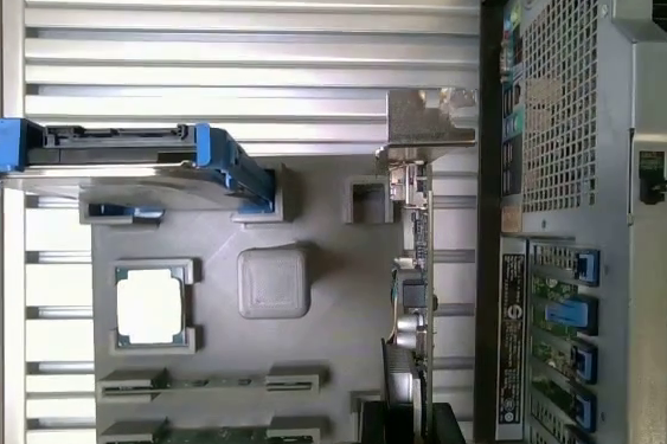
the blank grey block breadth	3.0 cm
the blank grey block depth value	19.2 cm
